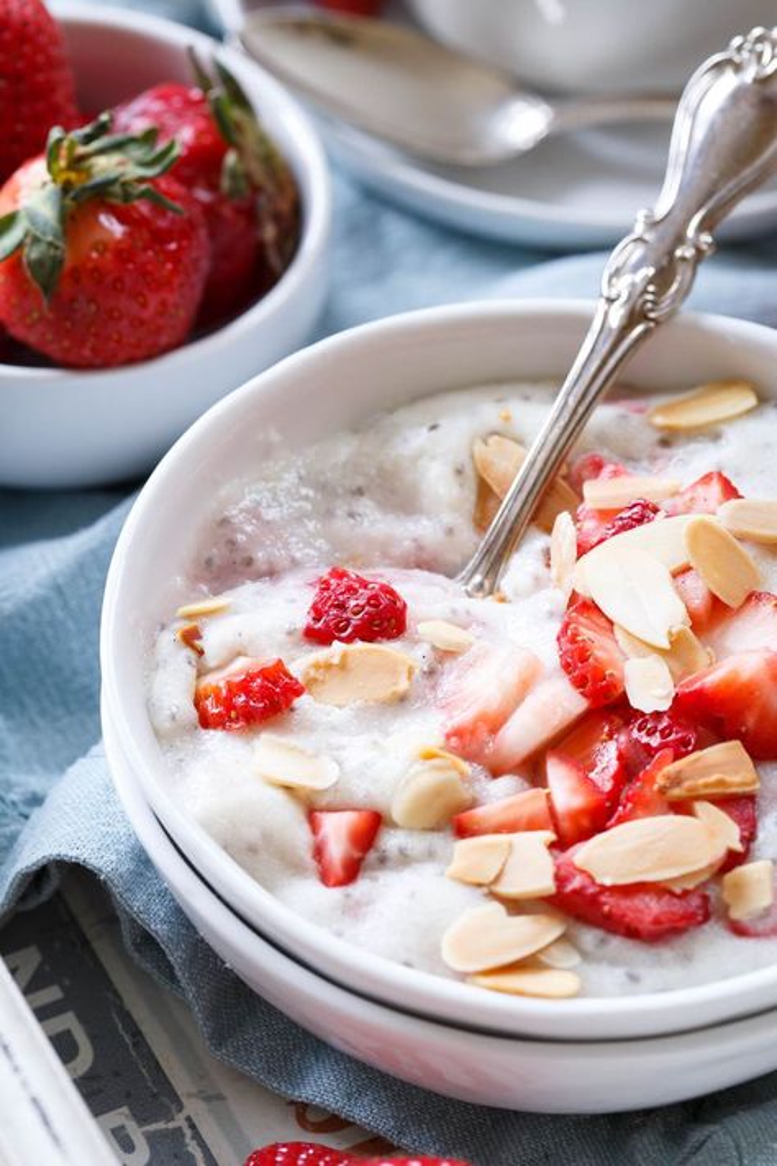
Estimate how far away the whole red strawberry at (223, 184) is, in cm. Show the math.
Edges: (190, 50), (279, 278)
Physical span across the line of sight ≈ 4.7 cm
Span in the image = √((279 − 190)² + (278 − 50)²) = 245 px
Focal length ≈ 3570 px
Depth = focal length × physical span / span in the image = 3570 × 4.7 / 245 = 68.5 cm
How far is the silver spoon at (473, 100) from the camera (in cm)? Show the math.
Edges: (260, 9), (662, 120)
Physical span across the line of sight ≈ 8.5 cm
Span in the image = √((662 − 260)² + (120 − 9)²) = 417 px
Depth = focal length × physical span / span in the image = 3570 × 8.5 / 417 = 72.8 cm
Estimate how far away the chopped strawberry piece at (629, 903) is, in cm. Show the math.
Edges: (555, 876), (708, 918)
Physical span across the line of sight ≈ 2.4 cm
Span in the image = √((708 − 555)² + (918 − 876)²) = 159 px
Depth = focal length × physical span / span in the image = 3570 × 2.4 / 159 = 53.9 cm
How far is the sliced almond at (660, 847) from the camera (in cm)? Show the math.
Edges: (572, 856), (731, 844)
Physical span across the line of sight ≈ 2.4 cm
Span in the image = √((731 − 572)² + (856 − 844)²) = 159 px
Depth = focal length × physical span / span in the image = 3570 × 2.4 / 159 = 53.9 cm
